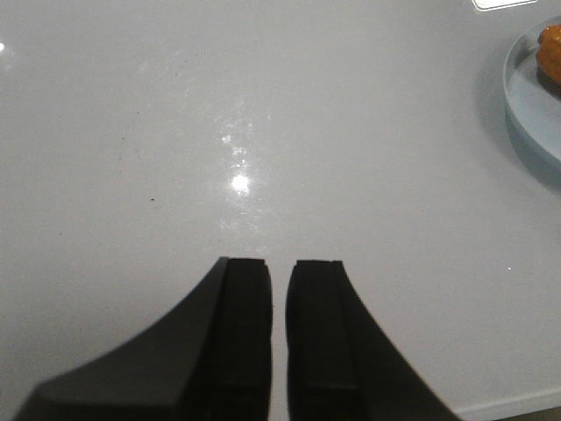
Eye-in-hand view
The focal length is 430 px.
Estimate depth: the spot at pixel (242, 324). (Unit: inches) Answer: 3.4
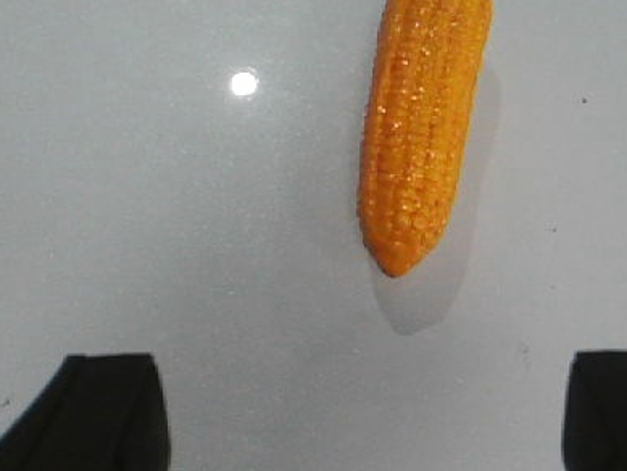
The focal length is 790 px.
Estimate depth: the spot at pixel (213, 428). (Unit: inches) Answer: 12.1
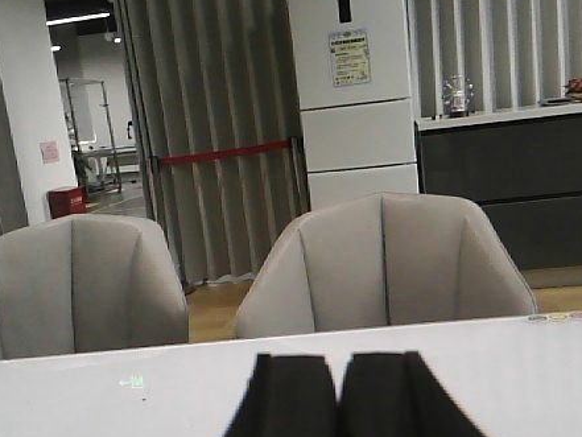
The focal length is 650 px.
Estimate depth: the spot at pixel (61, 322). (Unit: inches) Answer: 51.1
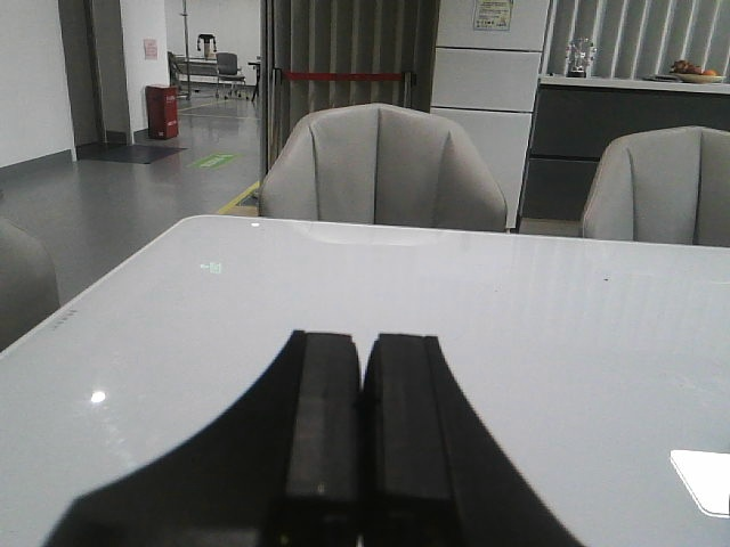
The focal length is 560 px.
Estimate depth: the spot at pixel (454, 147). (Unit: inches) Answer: 45.1
